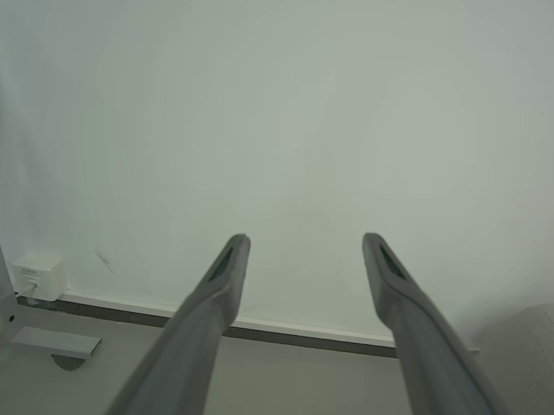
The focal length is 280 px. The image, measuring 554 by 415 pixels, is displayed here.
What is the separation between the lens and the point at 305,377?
662 mm

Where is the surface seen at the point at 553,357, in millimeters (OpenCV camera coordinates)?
(492, 267, 431)

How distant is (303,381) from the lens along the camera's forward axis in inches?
25.63

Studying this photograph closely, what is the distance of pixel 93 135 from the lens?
1.842 feet

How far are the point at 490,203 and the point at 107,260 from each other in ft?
2.853

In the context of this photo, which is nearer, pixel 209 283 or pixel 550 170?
pixel 209 283

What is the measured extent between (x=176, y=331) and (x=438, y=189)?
609 millimetres

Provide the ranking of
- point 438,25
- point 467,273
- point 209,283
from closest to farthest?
point 209,283 < point 438,25 < point 467,273

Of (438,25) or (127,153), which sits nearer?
(438,25)

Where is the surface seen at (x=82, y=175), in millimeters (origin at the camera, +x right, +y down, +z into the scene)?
(-394, -65, 594)

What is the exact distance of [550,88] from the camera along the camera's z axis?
47.0 cm

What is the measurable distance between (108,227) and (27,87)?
299 millimetres

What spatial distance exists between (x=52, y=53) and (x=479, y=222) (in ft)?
2.934

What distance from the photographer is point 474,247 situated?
1.979 ft

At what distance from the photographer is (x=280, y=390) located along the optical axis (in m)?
0.624

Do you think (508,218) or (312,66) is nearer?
(312,66)

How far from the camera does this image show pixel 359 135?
528 mm

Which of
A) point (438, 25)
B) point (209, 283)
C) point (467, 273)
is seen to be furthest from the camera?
point (467, 273)

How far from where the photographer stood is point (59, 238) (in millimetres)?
656

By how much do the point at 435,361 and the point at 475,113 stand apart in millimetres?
594

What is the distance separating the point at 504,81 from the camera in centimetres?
47.4

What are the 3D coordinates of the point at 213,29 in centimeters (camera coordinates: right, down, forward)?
(-10.4, -29.7, 48.2)

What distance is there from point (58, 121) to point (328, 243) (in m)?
0.587
